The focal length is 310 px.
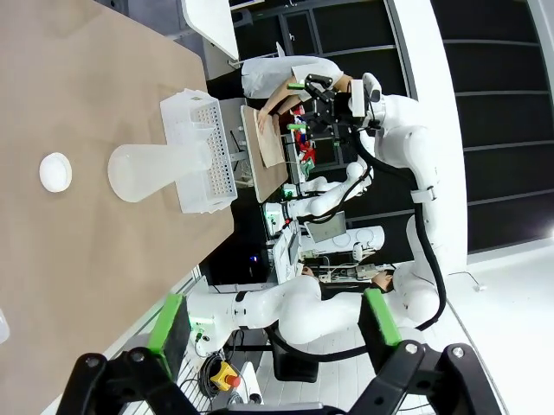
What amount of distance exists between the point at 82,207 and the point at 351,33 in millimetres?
4871

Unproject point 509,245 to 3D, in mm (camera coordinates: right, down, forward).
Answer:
(4008, 556, 4313)

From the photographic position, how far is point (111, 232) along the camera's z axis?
0.459 meters

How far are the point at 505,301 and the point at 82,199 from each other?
176.21 inches

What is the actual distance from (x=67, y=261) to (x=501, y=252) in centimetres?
571.8

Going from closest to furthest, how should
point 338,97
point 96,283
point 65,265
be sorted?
point 65,265
point 96,283
point 338,97

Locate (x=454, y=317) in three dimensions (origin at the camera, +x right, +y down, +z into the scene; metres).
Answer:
(2.216, 1.299, 3.321)

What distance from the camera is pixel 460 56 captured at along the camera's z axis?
3.748 m

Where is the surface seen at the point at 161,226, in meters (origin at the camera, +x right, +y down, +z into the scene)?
(-0.234, 0.025, 0.611)

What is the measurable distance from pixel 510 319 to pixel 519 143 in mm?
2871

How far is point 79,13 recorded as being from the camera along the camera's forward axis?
0.380 metres

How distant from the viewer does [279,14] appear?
4206 millimetres

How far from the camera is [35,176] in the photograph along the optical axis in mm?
316

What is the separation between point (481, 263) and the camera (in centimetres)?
434.8

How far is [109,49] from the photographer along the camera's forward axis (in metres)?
0.474

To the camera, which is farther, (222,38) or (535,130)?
(535,130)

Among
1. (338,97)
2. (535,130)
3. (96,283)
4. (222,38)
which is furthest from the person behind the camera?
(535,130)

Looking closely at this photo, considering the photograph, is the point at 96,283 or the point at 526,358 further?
the point at 526,358

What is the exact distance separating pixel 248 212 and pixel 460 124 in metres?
3.866

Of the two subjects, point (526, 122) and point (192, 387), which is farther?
point (526, 122)

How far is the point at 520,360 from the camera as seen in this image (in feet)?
7.238

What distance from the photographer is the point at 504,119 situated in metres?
3.860

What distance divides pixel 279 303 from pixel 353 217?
3959 mm
